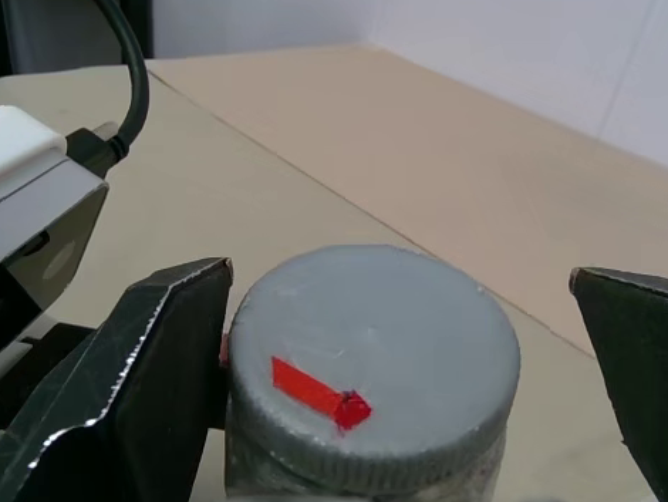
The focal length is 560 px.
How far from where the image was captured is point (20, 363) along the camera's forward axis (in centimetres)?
14.3

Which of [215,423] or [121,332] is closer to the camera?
[121,332]

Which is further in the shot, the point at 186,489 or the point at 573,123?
the point at 573,123

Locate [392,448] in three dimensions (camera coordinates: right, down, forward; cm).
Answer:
(0.8, 2.5, 7.2)

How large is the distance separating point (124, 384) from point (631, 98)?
70.4cm

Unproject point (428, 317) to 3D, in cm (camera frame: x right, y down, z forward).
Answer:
(1.5, 1.1, 9.0)

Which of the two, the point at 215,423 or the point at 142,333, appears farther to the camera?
the point at 215,423

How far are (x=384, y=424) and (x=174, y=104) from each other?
1.794ft

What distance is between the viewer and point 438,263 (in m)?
0.10

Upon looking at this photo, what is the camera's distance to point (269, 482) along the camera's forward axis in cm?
7.9

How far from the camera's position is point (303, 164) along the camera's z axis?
487 mm

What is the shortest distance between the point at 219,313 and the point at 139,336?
2.8cm

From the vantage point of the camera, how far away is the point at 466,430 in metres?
0.07

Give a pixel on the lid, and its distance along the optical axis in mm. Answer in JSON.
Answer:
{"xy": [373, 366], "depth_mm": 81}

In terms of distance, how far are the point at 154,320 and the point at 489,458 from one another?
0.05 meters

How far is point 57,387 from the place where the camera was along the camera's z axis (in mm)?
63

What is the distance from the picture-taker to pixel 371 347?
0.275 ft

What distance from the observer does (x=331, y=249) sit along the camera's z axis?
0.10 metres
